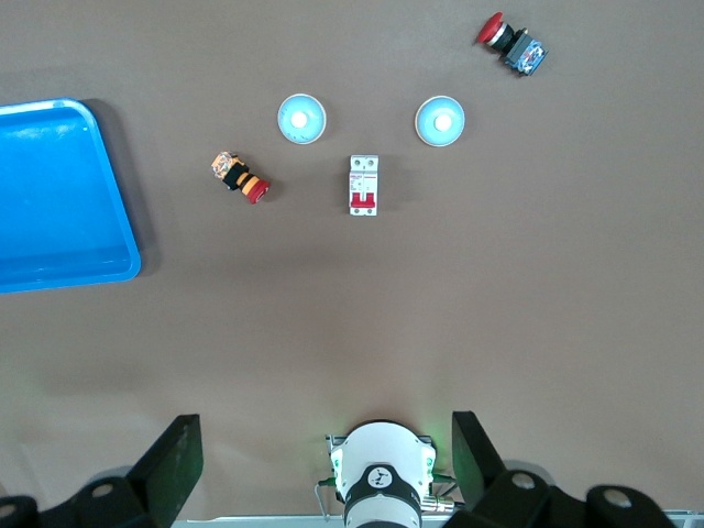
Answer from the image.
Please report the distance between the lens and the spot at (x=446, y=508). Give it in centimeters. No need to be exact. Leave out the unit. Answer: 77
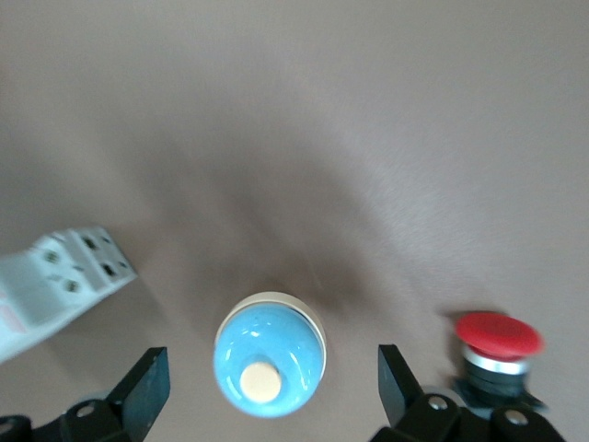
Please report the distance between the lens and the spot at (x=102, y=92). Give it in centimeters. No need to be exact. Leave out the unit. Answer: 20
